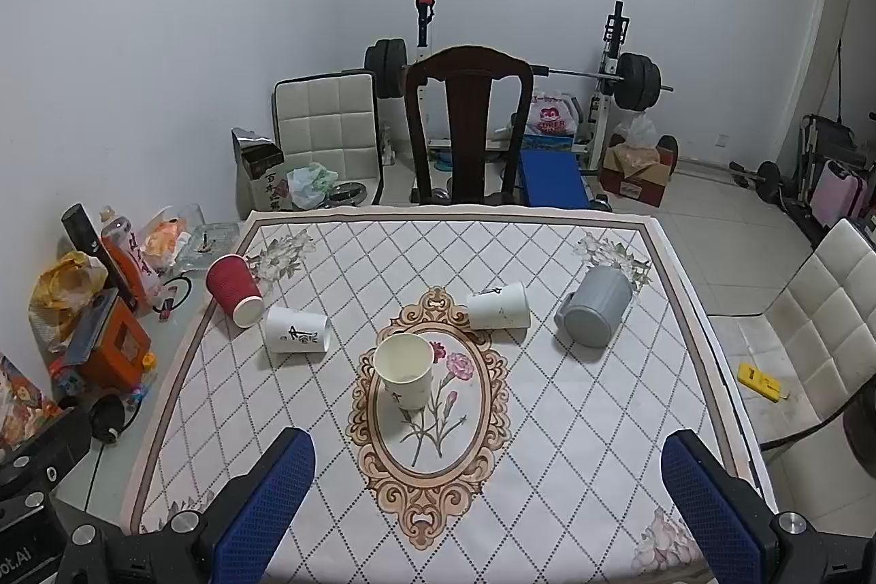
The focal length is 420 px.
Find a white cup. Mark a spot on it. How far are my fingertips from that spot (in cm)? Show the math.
Where the fingertips would meet: pixel (489, 426), depth ~ 12.9 cm
White cup: pixel (405, 354), depth ~ 51.0 cm
Ahead = object depth - fingertip depth = 51.0 - 12.9 = 38.1 cm
Right of the fingertips ~ -10.1 cm
Down from the fingertips ~ 1.7 cm
Straight-line distance = sqrt(ahead**2 + right**2 + down**2) = sqrt(38.1**2 + (-10.1)**2 + 1.7**2) = 39.5 cm
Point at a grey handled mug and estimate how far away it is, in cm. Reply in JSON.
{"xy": [590, 312], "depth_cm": 57.8}
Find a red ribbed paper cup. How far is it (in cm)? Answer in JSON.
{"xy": [231, 281], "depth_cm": 59.6}
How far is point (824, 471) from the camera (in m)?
1.130
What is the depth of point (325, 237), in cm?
78.3
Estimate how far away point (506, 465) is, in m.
0.498
